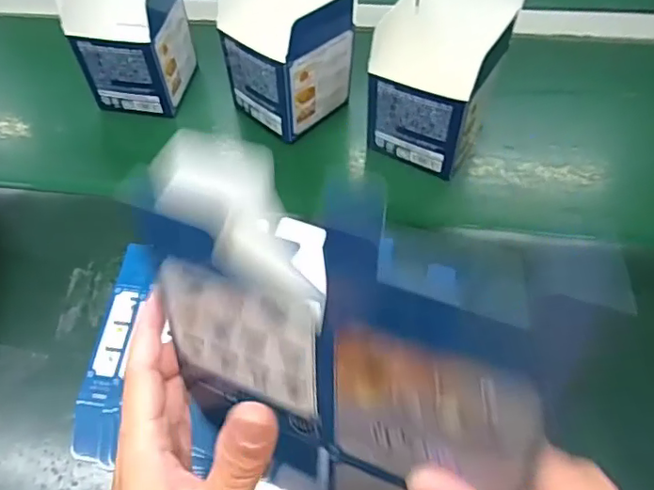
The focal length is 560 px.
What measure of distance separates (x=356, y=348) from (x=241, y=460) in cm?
5.8

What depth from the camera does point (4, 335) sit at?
1.376ft

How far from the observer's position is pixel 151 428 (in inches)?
9.20

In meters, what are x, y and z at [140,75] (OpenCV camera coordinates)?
(-0.170, -0.155, 0.489)

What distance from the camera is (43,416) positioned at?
15.48 inches

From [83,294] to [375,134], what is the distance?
0.278m

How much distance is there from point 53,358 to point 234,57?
0.936 ft

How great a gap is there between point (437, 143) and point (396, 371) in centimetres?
29.0

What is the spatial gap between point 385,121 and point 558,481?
32.2cm

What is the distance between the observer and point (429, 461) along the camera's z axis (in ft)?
0.771

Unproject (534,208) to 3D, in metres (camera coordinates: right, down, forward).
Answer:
(0.172, -0.033, 0.482)

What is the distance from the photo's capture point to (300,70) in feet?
1.495

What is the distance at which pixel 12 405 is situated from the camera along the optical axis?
0.394 meters

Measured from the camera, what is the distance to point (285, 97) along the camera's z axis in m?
0.469

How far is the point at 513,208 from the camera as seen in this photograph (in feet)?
1.597

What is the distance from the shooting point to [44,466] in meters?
0.377

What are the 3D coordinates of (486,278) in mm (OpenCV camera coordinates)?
(119, 24, 440)
